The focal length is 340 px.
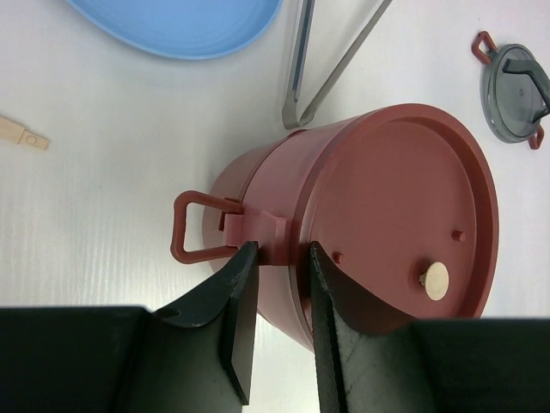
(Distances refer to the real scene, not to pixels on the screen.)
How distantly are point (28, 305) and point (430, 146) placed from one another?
0.278 meters

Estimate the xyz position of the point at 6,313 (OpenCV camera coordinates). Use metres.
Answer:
(-0.029, 0.011, 0.035)

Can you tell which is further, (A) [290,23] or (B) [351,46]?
(B) [351,46]

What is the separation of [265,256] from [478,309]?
0.140 metres

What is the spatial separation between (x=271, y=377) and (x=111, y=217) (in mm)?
209

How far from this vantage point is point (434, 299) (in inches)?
7.19

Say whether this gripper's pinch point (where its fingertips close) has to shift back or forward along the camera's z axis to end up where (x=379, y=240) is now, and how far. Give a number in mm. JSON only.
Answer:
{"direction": "forward", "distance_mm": 21}

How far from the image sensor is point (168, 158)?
0.271 meters

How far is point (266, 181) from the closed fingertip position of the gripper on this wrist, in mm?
43

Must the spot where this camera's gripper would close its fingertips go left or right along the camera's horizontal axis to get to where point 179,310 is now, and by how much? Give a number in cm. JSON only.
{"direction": "left", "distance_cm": 2.4}

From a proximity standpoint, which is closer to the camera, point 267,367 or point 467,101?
point 267,367

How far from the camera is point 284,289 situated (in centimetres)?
14.7

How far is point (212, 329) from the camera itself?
0.197 feet

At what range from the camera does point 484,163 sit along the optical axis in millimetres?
191

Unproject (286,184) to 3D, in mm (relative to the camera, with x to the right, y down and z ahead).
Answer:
(3, -11, 158)

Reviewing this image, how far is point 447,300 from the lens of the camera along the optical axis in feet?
0.636

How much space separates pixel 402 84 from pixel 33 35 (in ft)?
1.171

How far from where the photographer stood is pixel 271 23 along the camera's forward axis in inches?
11.11

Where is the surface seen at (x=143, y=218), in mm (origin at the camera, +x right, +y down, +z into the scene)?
(-107, 9, 263)

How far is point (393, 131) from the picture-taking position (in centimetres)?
16.7

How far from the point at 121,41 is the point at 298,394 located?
35.5 cm

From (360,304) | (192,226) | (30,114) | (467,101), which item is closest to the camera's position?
(360,304)

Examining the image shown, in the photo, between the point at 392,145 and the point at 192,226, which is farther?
the point at 192,226

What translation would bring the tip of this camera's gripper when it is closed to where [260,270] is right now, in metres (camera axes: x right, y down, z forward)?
(-0.010, 0.011, 0.013)

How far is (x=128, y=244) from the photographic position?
25.8cm

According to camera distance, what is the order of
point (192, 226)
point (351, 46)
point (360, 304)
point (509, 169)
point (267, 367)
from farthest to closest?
point (509, 169)
point (351, 46)
point (267, 367)
point (192, 226)
point (360, 304)

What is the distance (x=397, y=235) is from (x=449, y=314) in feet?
0.210
